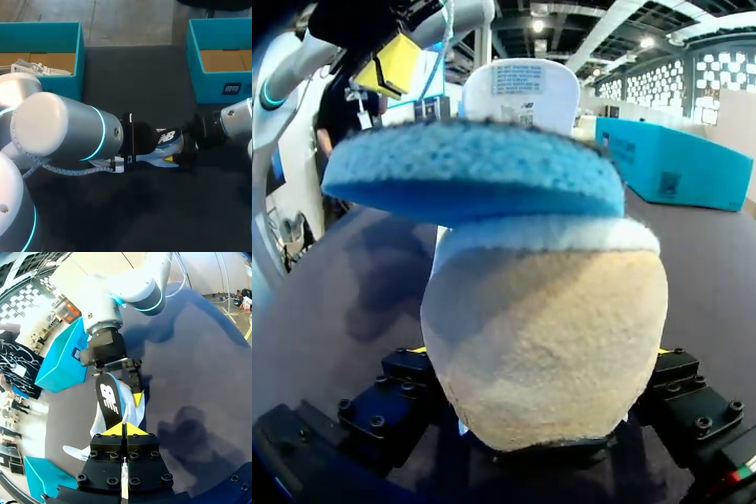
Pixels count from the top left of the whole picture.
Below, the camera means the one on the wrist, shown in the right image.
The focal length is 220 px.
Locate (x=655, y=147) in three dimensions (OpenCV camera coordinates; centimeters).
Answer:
(23.8, -17.6, 26.8)

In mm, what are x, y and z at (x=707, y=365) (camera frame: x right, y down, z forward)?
(142, 84, 92)

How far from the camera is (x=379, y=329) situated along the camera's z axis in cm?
16.3

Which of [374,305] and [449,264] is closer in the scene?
[449,264]

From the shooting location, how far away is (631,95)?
15.006 ft

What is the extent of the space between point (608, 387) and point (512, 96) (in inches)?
6.19

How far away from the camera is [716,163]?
0.243m

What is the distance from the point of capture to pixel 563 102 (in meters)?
0.122

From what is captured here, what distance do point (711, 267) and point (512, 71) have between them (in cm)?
27.8

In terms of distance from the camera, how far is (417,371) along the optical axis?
0.066 meters

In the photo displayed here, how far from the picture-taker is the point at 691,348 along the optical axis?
0.354ft

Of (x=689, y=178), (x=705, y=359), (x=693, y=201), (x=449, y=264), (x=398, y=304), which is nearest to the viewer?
(x=449, y=264)

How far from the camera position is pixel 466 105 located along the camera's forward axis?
122mm

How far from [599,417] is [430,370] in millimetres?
58

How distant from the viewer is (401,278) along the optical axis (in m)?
0.217

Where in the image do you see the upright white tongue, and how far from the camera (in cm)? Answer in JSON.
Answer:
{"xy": [512, 88], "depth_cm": 11.5}

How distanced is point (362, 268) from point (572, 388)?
27.9cm

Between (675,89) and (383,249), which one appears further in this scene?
(675,89)
